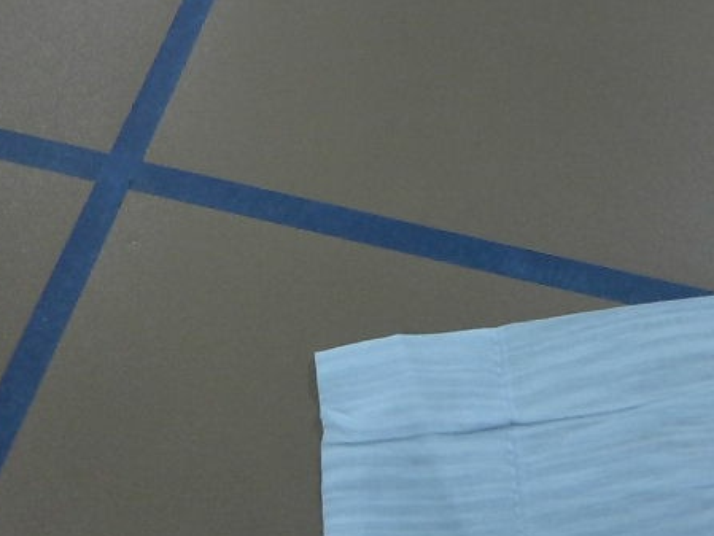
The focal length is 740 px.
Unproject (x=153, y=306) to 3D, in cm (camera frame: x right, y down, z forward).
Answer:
(-5.4, 1.0, 20.1)

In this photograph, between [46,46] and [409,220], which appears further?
[46,46]

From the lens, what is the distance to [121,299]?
0.201m

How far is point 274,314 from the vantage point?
0.657 feet

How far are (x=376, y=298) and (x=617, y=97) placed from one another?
0.104m

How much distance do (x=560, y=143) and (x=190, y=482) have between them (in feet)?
0.467

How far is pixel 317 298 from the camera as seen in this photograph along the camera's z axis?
202mm

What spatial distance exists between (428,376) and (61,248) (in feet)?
0.349

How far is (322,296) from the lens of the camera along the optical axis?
203 millimetres

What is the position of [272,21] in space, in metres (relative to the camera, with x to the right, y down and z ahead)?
(-0.028, -0.081, 0.241)

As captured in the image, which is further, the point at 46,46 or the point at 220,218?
the point at 46,46

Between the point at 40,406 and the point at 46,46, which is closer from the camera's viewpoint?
the point at 40,406

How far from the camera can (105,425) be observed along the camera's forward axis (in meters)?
0.188

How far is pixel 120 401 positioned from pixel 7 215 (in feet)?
0.214

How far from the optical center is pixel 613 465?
0.185 meters

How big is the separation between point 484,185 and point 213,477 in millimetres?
110

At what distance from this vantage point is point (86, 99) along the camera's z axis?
22.7 centimetres

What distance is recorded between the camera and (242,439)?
7.36 inches

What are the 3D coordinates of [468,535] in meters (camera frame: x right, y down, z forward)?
(0.026, 0.063, 0.177)

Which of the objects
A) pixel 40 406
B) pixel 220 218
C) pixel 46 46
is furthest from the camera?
pixel 46 46

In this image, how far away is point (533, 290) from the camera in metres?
0.204

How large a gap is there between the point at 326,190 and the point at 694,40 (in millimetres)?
136

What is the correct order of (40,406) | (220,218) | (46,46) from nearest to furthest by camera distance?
(40,406) < (220,218) < (46,46)
